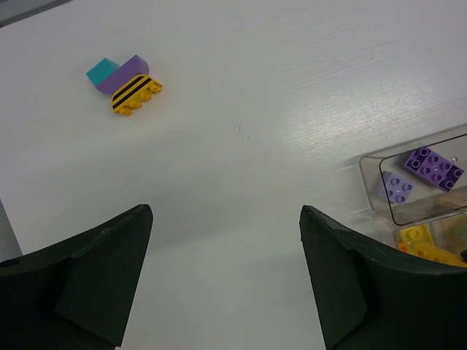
Rotate this picture by 180°. Which side is the curved purple brick @ (135, 65) on relative to the lilac brick @ (399, 187), left or right? Answer in JSON. -> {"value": "right"}
Listing them right to left as the camera sees them, which should I name first, the lilac brick @ (399, 187) or the curved purple brick @ (135, 65)? Answer in JSON. -> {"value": "the lilac brick"}
Swiping the teal brick @ (106, 67) away from the gripper: right or left, from the camera's view? Answer in JSON. -> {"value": "left"}
